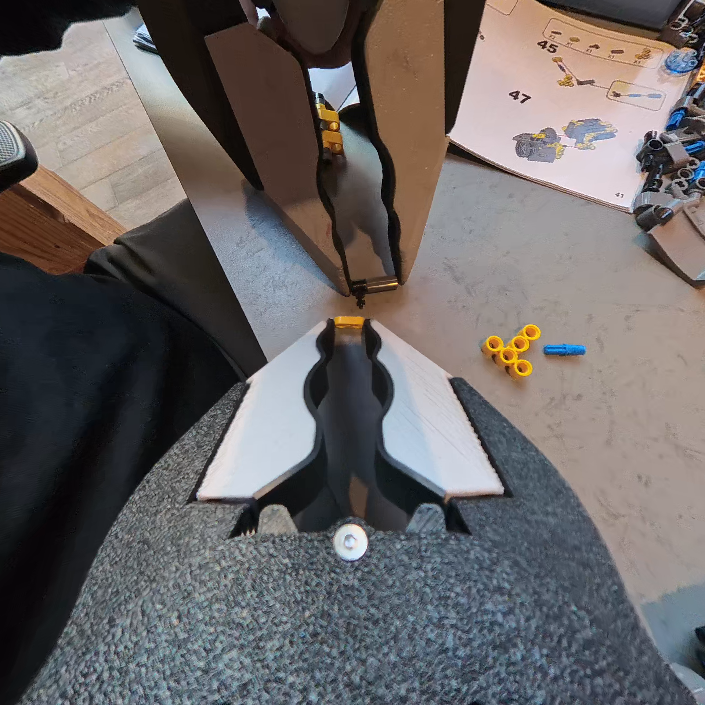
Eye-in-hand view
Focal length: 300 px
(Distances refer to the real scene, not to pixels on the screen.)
Q1. From pixel (694, 523), how far is pixel (527, 308)? Tell me briefly.
A1. approx 10.8cm

Q2. Roughly how far is pixel (427, 88) from pixel (13, 58) in the actual scene? Tell me briefly.
A2. Around 247.4cm.

Q3. Is the gap between the camera and pixel (168, 309) smaller than 12cm? (Y/N)
A3. N

Q4. At what distance from the camera does pixel (694, 523) appear? Tell me briefly.
A4. The camera is 11.9cm from pixel (694, 523).

Q5. What distance separates pixel (640, 21) from the camera? Tell me briefly.
A5. It's about 18.6cm away.

Q6. What's the range from the camera to pixel (59, 340)? Tell me briefly.
A6. I'd estimate 15.2cm.

Q7. Between pixel (527, 308) and pixel (427, 88), which is nearer the lens? Tell me briefly.
A7. Pixel (427, 88), I think.

